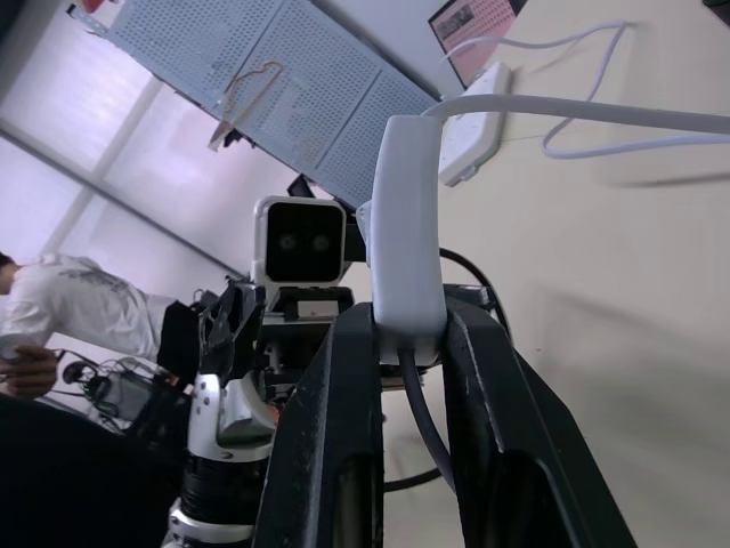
Is the distance from the camera to the surface at column 435, row 200 greater than the distance to the surface at column 594, row 293? Write 1 for yes and 0 for no.
=> 0
How far off is the surface at column 310, row 265 from whoever took this picture? A rough figure will do.
=> 23 cm
Estimate the distance from the camera to the surface at column 476, row 410. A rough figure will do.
=> 7 cm
Please compute the straight-line distance between the surface at column 310, row 265 and the surface at column 444, row 304. A rough figure will do.
=> 15 cm
Estimate, in the real 3D scene, the distance from the surface at column 334, row 291 to the surface at column 283, row 199. A rough figure will do.
=> 5 cm
Estimate how far from the lens the surface at column 444, row 304 is. A rough figure will do.
=> 9 cm
How far does the camera sit from the surface at column 334, row 291? A rough figure will do.
=> 23 cm
Can you measure the surface at column 594, row 293 to the surface at column 476, row 410? A rough figure will do.
=> 23 cm
